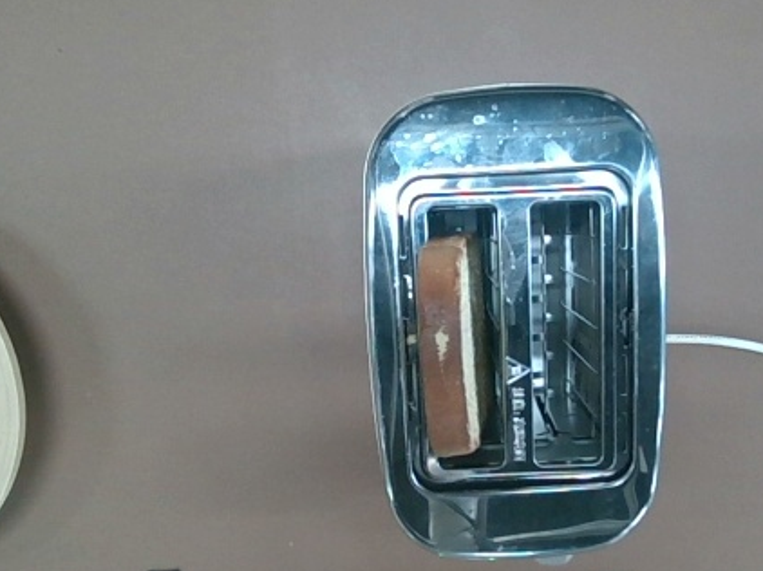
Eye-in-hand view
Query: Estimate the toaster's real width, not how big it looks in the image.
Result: 15.5 cm
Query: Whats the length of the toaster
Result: 24.9 cm
